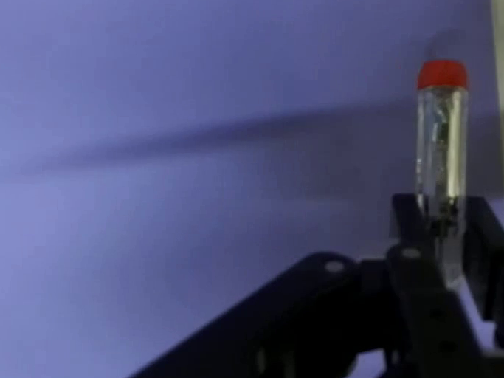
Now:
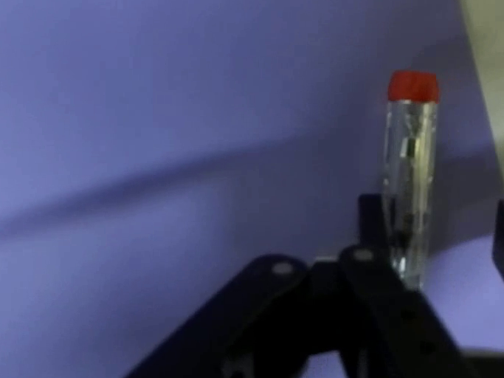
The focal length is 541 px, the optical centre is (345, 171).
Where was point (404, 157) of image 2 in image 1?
moved
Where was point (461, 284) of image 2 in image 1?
hidden
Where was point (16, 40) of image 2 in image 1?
[123, 43]
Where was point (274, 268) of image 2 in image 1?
on the gripper
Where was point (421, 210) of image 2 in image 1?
moved
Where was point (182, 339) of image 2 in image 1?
on the gripper
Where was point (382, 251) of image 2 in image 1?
on the gripper
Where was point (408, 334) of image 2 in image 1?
on the gripper
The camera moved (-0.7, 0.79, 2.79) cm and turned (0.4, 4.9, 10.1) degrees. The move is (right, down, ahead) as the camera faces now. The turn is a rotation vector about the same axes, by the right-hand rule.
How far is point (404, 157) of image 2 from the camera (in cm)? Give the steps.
Match in image 1: it moved, so can't triangulate
Depth ≈ 16.1 cm
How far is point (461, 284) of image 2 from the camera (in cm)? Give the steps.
Match in image 1: hidden, so can't triangulate
Depth ≈ 18.9 cm
